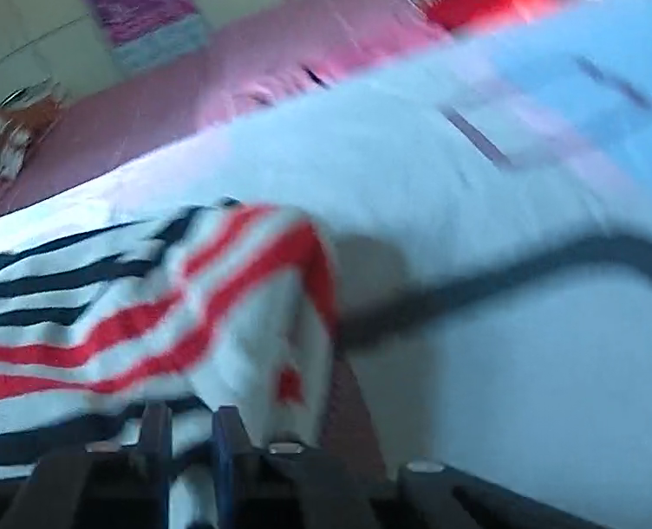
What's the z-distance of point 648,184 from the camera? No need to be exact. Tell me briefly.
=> Maybe 270 millimetres.
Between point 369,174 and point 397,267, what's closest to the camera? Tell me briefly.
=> The closer one is point 397,267.
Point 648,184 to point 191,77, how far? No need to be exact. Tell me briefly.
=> It's about 1730 millimetres.
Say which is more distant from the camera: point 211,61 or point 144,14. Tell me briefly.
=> Point 144,14 is further.
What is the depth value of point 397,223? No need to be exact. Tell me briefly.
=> Close to 307 millimetres.
